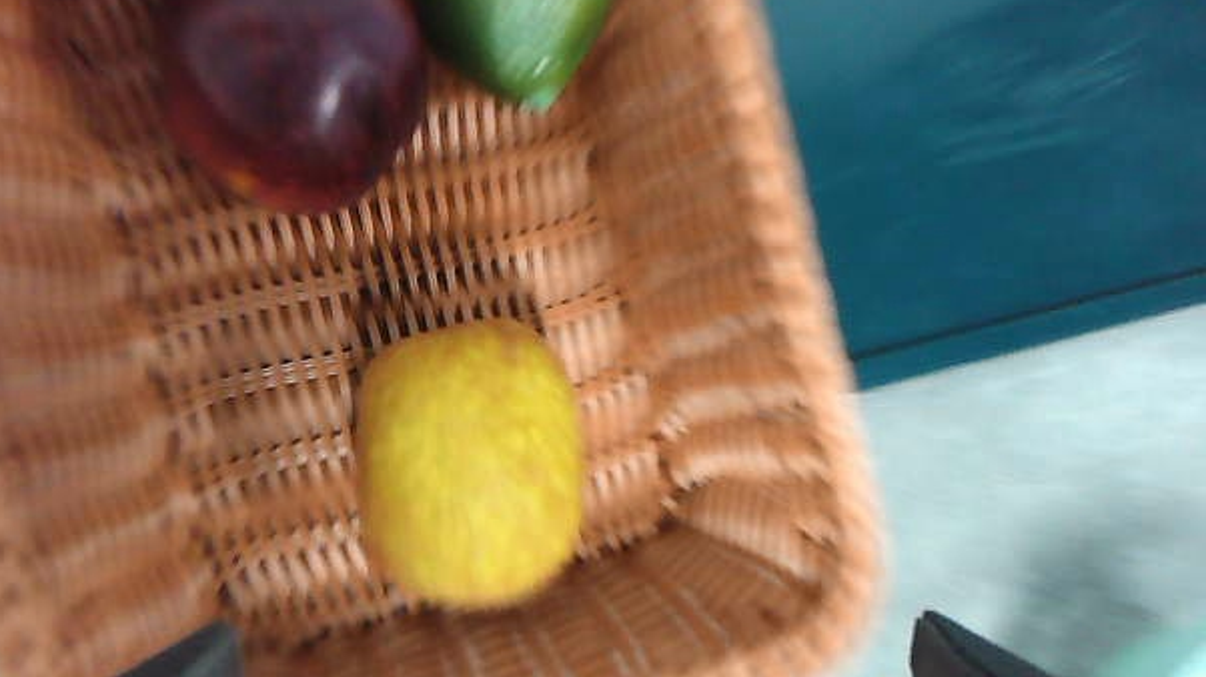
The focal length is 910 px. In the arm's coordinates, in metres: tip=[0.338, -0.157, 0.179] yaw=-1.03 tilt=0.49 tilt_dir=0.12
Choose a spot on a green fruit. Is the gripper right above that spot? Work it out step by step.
Green fruit: at (513, 11)
Where the gripper would land: (498, 583)
Offset right in the image ≈ 0.002 m
Offset up in the image ≈ 0.140 m
Image right, in the arm's axes = (cos(yaw), sin(yaw)) = (cos(-1.03), sin(-1.03)) = (0.515, -0.857)
Image up, in the arm's axes = (-sin(yaw), cos(yaw)) = (0.857, 0.515)
Move = offset right * image right + offset up * image up = 0.002 * (0.515, -0.857) + 0.140 * (0.857, 0.515) = (0.121, 0.070) m
Goal = tip + move = (0.338, -0.157) + (0.121, 0.070) = (0.459, -0.087) m
Length of the move = sqrt(0.121^2 + 0.070^2) = 0.140 m
Lined up (within 0.02 m)? 0.140 >= 0.02, so no
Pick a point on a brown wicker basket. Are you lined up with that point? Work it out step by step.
Brown wicker basket: at (153, 343)
Where the gripper would land: (498, 583)
Offset right in the image ≈ -0.087 m
Offset up in the image ≈ 0.063 m
Image right, in the arm's axes = (cos(yaw), sin(yaw)) = (cos(-1.03), sin(-1.03)) = (0.515, -0.857)
Image up, in the arm's axes = (-sin(yaw), cos(yaw)) = (0.857, 0.515)
Move = offset right * image right + offset up * image up = -0.087 * (0.515, -0.857) + 0.063 * (0.857, 0.515) = (0.009, 0.107) m
Goal = tip + move = (0.338, -0.157) + (0.009, 0.107) = (0.347, -0.050) m
Length of the move = sqrt(0.009^2 + 0.107^2) = 0.107 m
Lined up (within 0.02 m)? 0.107 >= 0.02, so no
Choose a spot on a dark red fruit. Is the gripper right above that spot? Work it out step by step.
Dark red fruit: at (295, 61)
Where the gripper would land: (498, 583)
Offset right in the image ≈ -0.047 m
Offset up in the image ≈ 0.117 m
Image right, in the arm's axes = (cos(yaw), sin(yaw)) = (cos(-1.03), sin(-1.03)) = (0.515, -0.857)
Image up, in the arm's axes = (-sin(yaw), cos(yaw)) = (0.857, 0.515)
Move = offset right * image right + offset up * image up = -0.047 * (0.515, -0.857) + 0.117 * (0.857, 0.515) = (0.076, 0.101) m
Goal = tip + move = (0.338, -0.157) + (0.076, 0.101) = (0.414, -0.056) m
Length of the move = sqrt(0.076^2 + 0.101^2) = 0.126 m
Lined up (within 0.02 m)? 0.126 >= 0.02, so no
